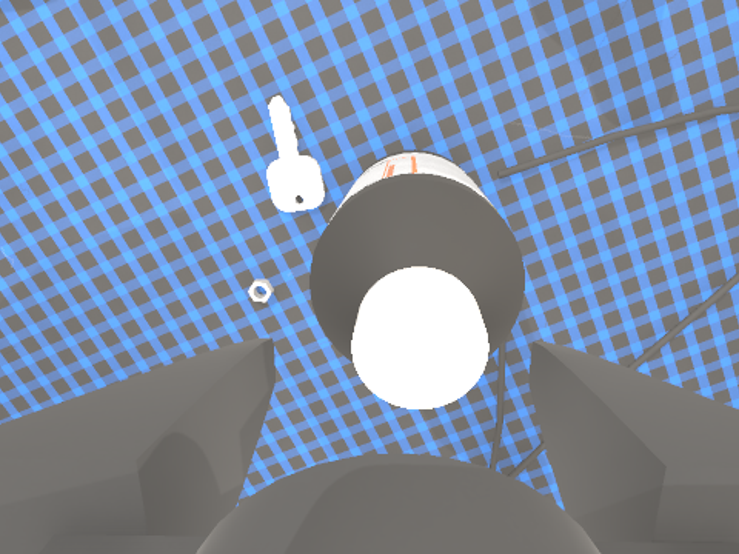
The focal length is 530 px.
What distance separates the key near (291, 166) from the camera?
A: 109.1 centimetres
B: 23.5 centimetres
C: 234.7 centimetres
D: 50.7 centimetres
B: 23.5 centimetres
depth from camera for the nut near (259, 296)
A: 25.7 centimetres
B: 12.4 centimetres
A: 25.7 centimetres
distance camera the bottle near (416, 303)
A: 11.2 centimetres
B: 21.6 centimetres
A: 11.2 centimetres
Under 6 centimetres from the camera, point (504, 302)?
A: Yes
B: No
B: No
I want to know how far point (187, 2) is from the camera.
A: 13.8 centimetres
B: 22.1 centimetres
B: 22.1 centimetres
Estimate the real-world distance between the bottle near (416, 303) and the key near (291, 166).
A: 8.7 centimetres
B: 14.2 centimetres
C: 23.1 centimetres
B: 14.2 centimetres
